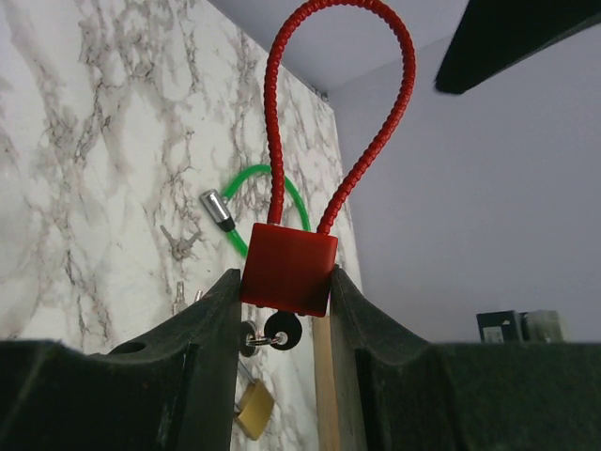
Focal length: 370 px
Under 45 centimeters from the camera, the spot at <330, 90>? Write 1 for yes and 0 for no.
0
Q: distance between the spot at <269, 398> and the spot at <511, 222>? Answer in a sentence.
I get 55.9 centimeters.
I'd like to know which is nearer the camera: the spot at <459, 299> or the spot at <141, 385>. Tell me briefly.
The spot at <141, 385>.
